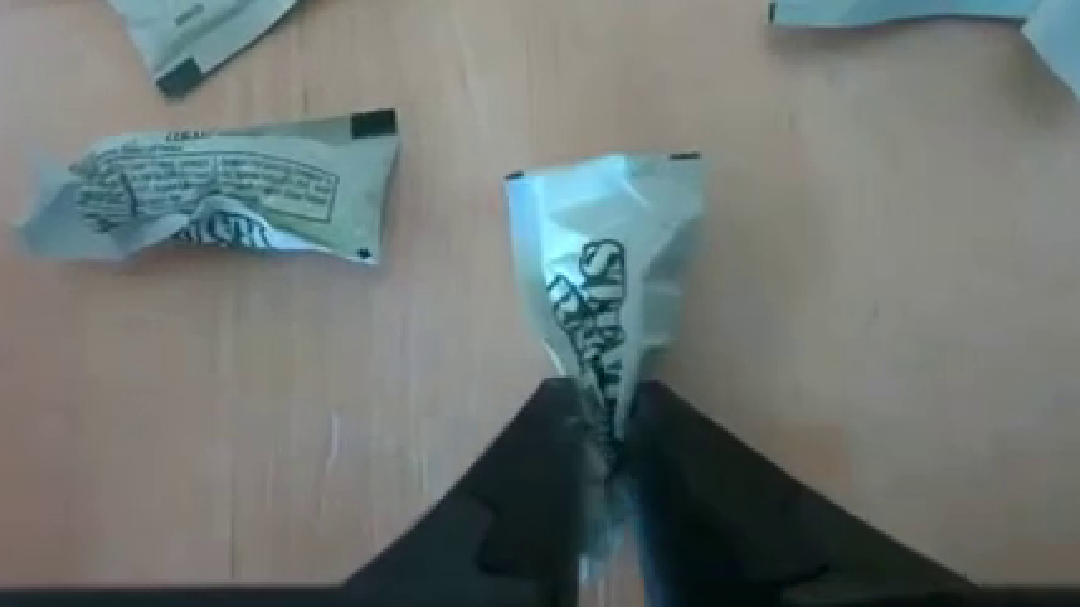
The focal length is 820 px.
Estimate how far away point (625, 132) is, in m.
0.119
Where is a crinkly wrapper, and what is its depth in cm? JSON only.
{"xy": [600, 280], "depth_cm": 10.4}
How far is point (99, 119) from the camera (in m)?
0.130
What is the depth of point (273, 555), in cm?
11.2
